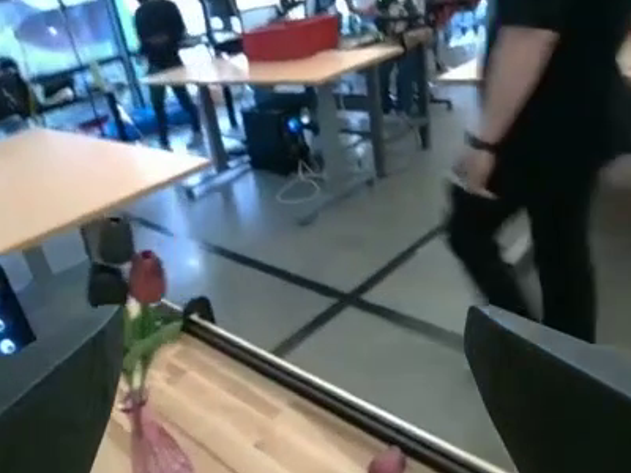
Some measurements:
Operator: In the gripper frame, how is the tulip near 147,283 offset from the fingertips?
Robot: 10.5 cm left; 12.4 cm down; 29.4 cm forward
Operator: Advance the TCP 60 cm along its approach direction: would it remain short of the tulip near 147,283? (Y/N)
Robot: N
